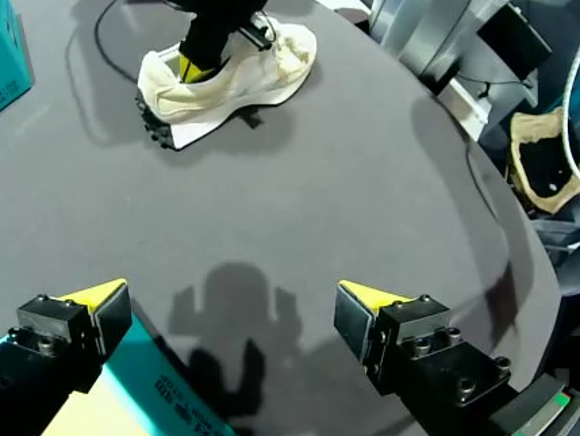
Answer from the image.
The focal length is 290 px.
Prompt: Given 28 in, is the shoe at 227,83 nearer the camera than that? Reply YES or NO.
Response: YES

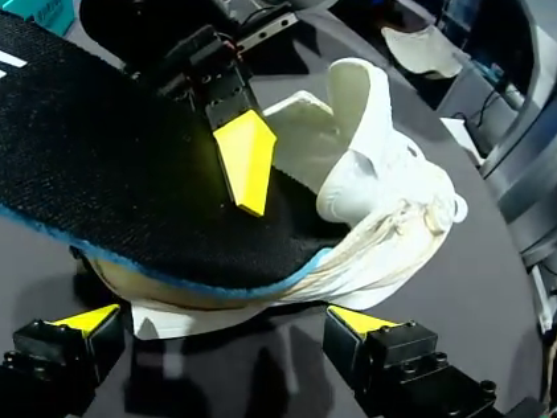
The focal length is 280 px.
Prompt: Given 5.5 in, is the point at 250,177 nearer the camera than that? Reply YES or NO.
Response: YES

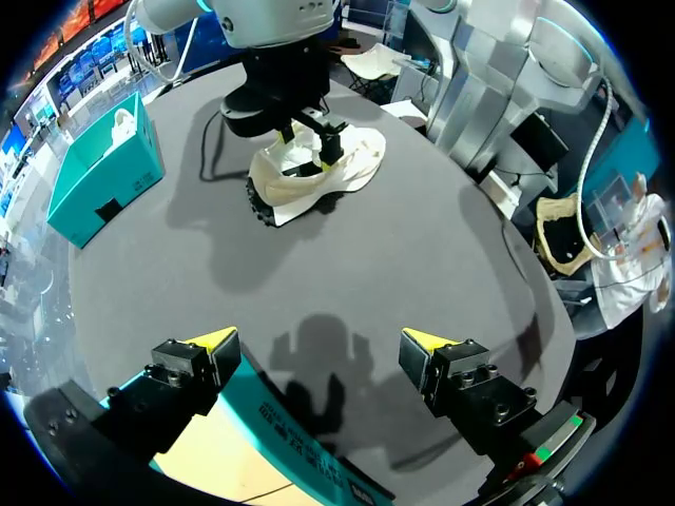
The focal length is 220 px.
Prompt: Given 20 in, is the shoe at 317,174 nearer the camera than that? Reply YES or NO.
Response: YES

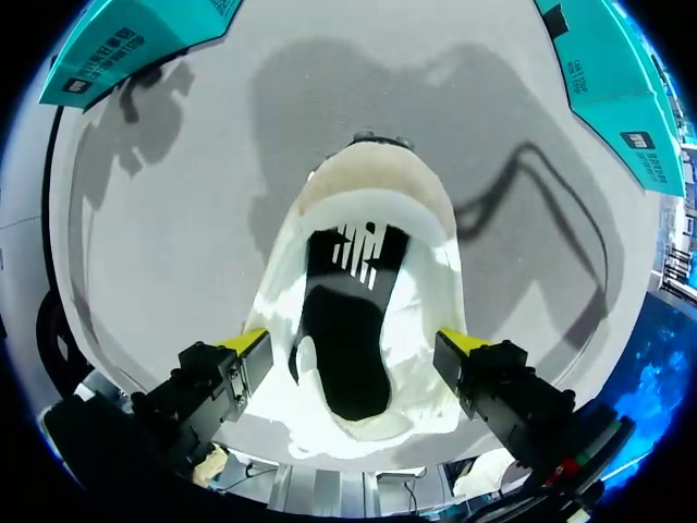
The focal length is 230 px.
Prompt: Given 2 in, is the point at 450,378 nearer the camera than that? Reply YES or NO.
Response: NO

